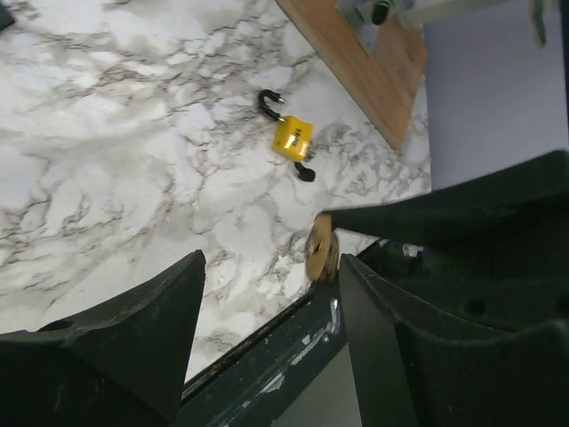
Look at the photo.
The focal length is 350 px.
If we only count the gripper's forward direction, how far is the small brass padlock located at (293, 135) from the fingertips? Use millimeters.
259 mm

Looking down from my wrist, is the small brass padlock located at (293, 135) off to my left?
No

